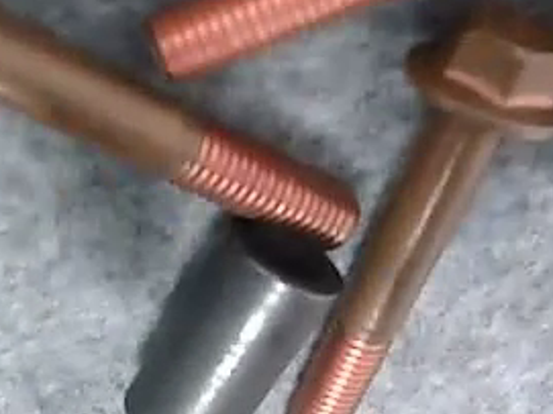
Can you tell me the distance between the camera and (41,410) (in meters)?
0.143

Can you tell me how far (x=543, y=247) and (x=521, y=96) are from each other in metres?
0.040

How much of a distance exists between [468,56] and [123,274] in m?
0.056

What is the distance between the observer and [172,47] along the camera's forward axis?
0.358 feet

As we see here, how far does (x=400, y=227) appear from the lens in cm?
12.7

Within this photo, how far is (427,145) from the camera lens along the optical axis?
4.79 inches

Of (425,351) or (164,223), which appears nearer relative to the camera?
(164,223)

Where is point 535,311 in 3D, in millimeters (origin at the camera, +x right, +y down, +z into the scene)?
(42, 17, 152)

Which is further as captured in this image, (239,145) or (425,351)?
(425,351)

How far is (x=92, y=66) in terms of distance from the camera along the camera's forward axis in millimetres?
107

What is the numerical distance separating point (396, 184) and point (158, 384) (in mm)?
44

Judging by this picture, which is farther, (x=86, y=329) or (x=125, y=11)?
(x=86, y=329)

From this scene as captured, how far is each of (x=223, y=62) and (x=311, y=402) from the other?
6.0cm

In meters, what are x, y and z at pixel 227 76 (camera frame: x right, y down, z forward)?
(-0.006, -0.017, 0.120)

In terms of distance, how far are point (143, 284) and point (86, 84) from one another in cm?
3.8

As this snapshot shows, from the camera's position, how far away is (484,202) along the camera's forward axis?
0.139 metres

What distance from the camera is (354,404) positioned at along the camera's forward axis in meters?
0.145

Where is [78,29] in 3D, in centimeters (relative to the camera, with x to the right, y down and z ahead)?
(-2.4, -2.2, 11.3)

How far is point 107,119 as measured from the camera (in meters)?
0.109

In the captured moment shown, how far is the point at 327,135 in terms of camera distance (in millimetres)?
128
